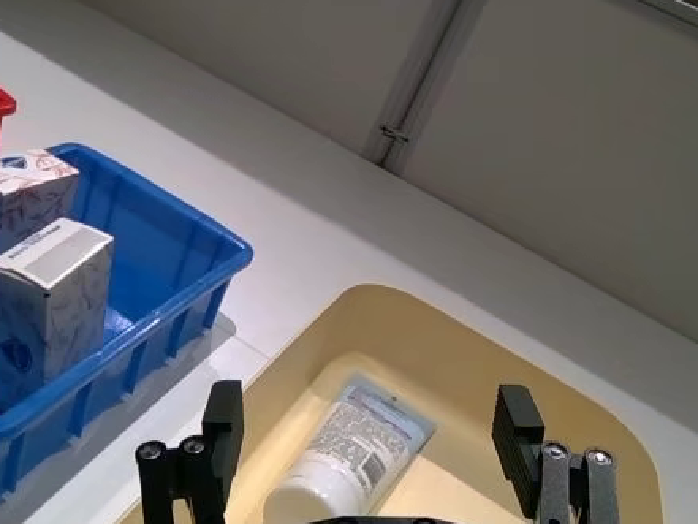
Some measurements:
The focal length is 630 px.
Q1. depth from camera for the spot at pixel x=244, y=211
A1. 0.665 metres

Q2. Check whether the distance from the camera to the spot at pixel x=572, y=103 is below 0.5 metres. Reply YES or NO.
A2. NO

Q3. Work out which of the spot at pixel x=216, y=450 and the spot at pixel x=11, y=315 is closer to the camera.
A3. the spot at pixel x=216, y=450

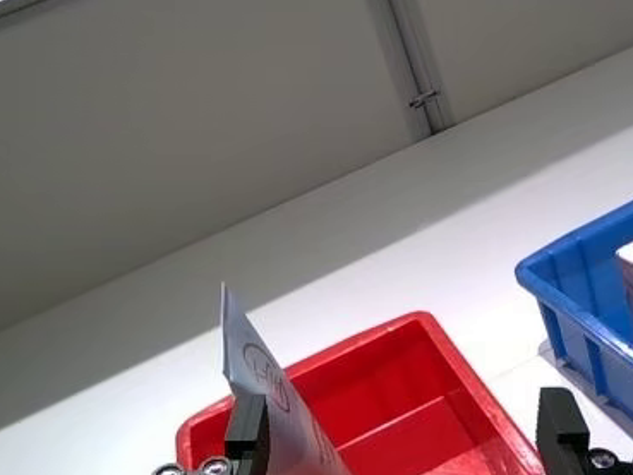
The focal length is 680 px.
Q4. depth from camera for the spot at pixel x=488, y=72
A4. 0.937 metres

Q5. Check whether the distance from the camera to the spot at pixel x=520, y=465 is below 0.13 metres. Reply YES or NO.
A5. NO

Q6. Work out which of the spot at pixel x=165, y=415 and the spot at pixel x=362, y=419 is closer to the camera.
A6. the spot at pixel x=362, y=419

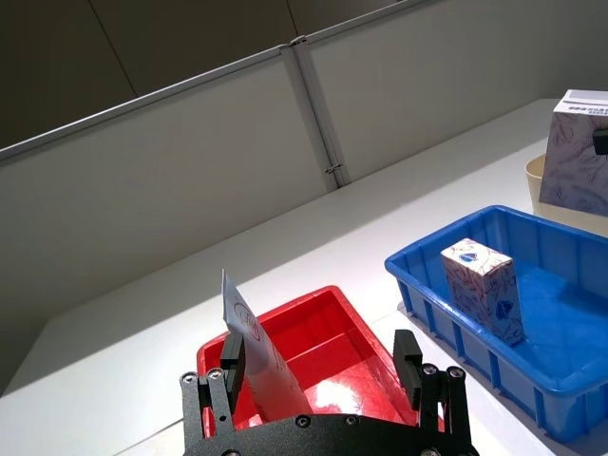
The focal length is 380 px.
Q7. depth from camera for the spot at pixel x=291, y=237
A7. 0.801 metres

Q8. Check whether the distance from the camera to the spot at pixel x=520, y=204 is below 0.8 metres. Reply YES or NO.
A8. YES

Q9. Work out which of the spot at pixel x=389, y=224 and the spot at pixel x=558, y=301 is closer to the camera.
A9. the spot at pixel x=558, y=301

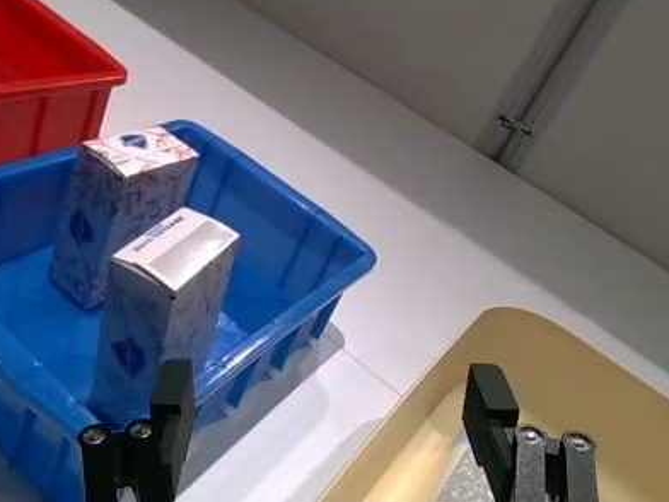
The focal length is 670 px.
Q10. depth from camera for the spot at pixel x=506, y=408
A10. 0.160 metres

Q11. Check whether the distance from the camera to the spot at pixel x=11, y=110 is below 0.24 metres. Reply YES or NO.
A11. NO

